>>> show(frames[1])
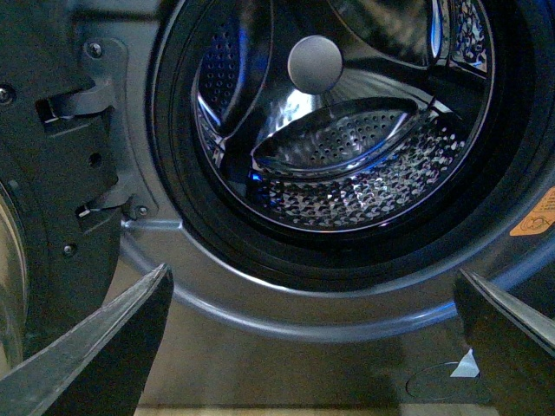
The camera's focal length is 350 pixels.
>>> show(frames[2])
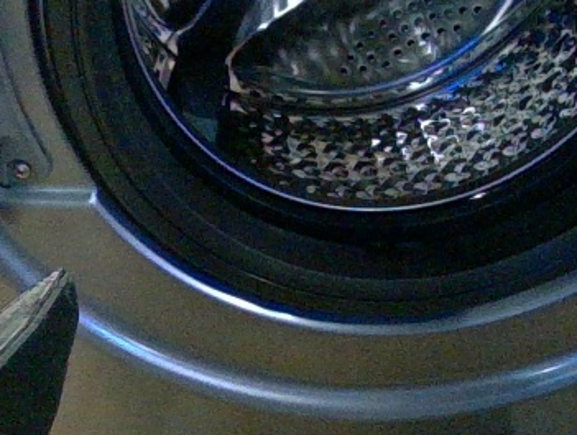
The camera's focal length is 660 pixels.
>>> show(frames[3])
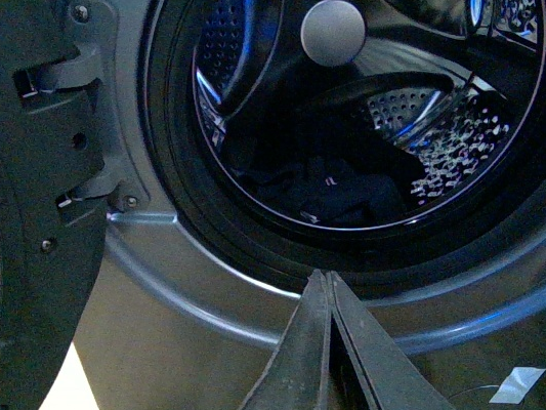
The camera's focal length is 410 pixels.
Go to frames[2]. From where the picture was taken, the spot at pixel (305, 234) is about 17.8 inches away.
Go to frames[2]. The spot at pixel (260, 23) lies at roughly 30.3 inches from the camera.
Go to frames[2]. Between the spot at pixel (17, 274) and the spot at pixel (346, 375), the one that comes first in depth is the spot at pixel (17, 274).
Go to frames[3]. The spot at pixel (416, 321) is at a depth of 17.5 inches.
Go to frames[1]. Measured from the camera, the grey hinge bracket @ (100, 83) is 10.6 inches away.
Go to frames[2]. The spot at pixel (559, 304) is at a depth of 16.7 inches.
